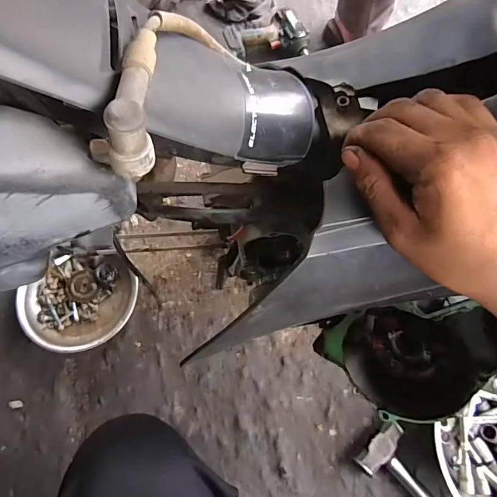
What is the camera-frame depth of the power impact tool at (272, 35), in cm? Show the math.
Opposite edges: (225, 42), (308, 31)
Physical size parallel to the image plane ≈ 20.6 cm
Size in pixels = √((308 − 225)² + (42 − 31)²) = 84 px
Focal length ≈ 400 px
Distance from the camera = focal length × physical size / size in pixels = 400 × 20.6 / 84 = 98.1 cm
